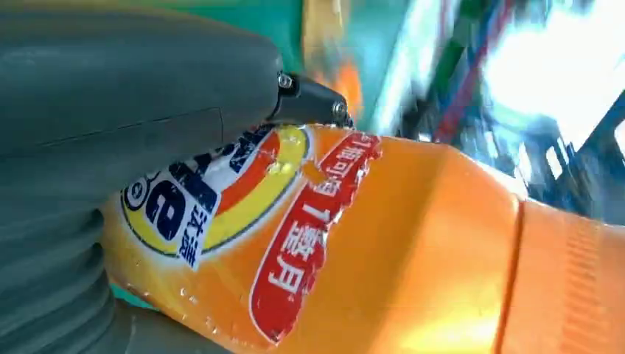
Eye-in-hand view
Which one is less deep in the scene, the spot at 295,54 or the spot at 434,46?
spot at 295,54
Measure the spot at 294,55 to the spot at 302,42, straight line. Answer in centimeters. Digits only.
2.1
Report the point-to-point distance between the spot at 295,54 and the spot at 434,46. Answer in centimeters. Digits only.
77.9
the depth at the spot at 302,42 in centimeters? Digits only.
43.1
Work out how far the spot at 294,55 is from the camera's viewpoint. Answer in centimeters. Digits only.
43.5
